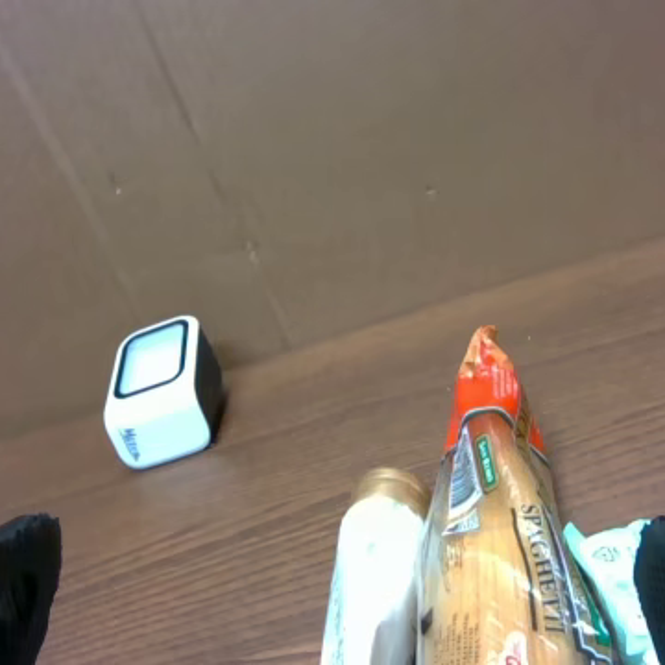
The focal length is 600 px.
Query: If this image were mirrored left-to-right, would the gold cap seen at (394,483) then be to the right or left of the white barcode scanner?
Result: Left
Query: Is more or less of the white barcode scanner found on the photo's left half than on its right half?
Result: More
Query: Assuming the white barcode scanner and the gold cap seen at (394,483) were identical in real size, which would cover fewer pixels, the gold cap seen at (394,483) or the white barcode scanner?
Result: The white barcode scanner
Query: If the white barcode scanner and the gold cap seen at (394,483) swapped places, would the white barcode scanner look bigger to the camera afterward?
Result: Yes
